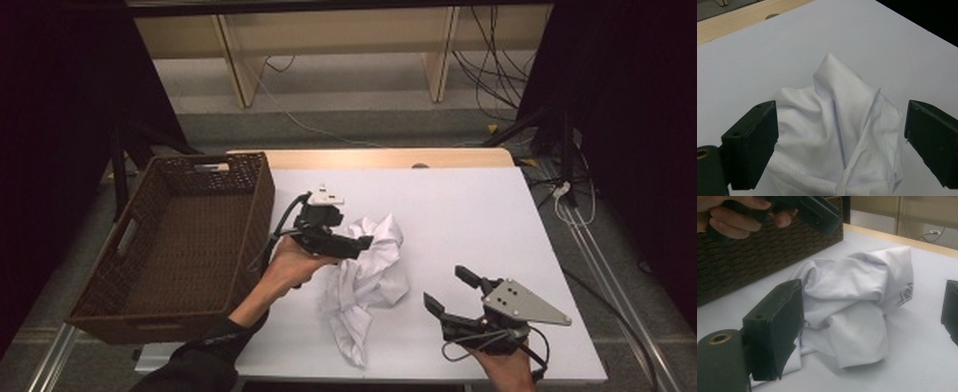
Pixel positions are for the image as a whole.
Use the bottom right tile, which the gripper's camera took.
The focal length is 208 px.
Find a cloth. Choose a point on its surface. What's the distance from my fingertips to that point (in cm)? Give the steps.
Where the fingertips would meet: at (870, 289), depth ~ 11.2 cm
Cloth: at (857, 292), depth ~ 22.4 cm
Ahead = object depth - fingertip depth = 22.4 - 11.2 = 11.2 cm
Right of the fingertips ~ -0.5 cm
Down from the fingertips ~ 1.0 cm
Total distance = sqrt(ahead**2 + right**2 + down**2) = sqrt(11.2**2 + (-0.5)**2 + 1.0**2) = 11.3 cm
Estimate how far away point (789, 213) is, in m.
0.27
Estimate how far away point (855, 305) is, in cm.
23.7
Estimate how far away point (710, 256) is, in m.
0.33
